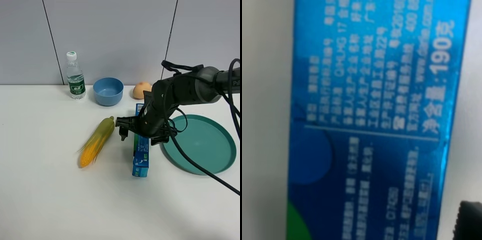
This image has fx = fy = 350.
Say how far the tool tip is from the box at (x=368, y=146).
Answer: 1.7 in.
